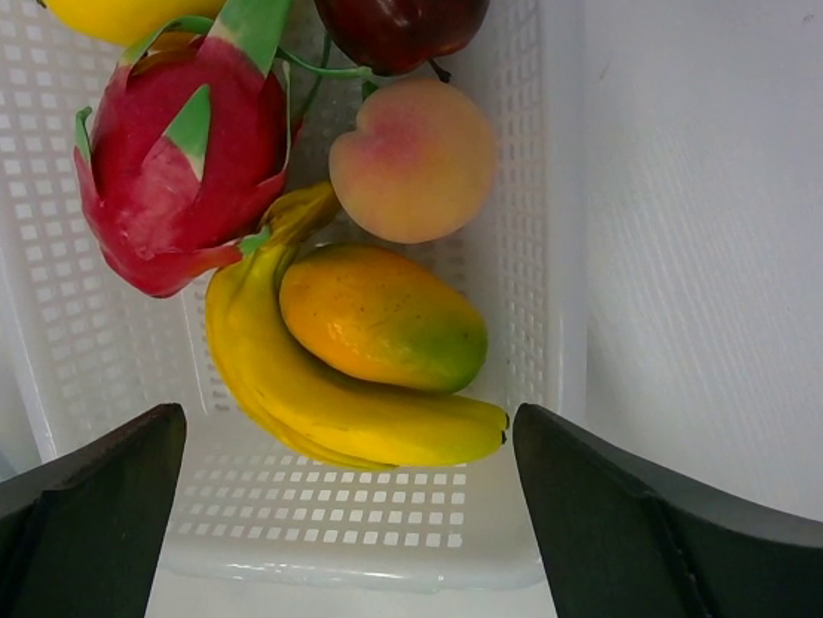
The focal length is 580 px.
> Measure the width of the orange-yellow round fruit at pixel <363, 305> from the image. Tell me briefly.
6.3 cm or so.
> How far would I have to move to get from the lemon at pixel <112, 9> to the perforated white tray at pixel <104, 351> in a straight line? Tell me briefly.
17.0 cm or so.
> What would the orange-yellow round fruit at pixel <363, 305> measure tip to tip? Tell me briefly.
10.7 cm end to end.
